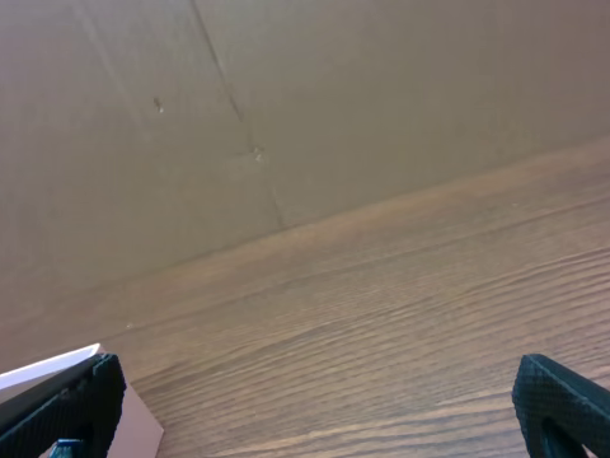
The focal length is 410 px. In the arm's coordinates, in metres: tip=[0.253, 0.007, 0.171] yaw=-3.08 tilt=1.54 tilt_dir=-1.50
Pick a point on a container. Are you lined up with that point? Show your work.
Container: pixel (5, 381)
Going straight down, the gripper lands: below the picture
Error right in the picture ≈ -0.293 m
Error up in the picture ≈ 0.165 m
Picture right, in the arm's axes = (cos(yaw), sin(yaw)) = (cos(-3.08), sin(-3.08)) = (-0.998, -0.062)
Picture up, in the arm's axes = (-sin(yaw), cos(yaw)) = (0.062, -0.998)
Move = error right × picture right + error up × picture up = -0.293 × (-0.998, -0.062) + 0.165 × (0.062, -0.998) = (0.303, -0.147) m
Target = tip + move = (0.253, 0.007) + (0.303, -0.147) = (0.556, -0.140) m
Length of the move = √(0.303² + (-0.147)²) = 0.337 m
Lined up (within 0.02 m)? 0.337 ≥ 0.02, so no
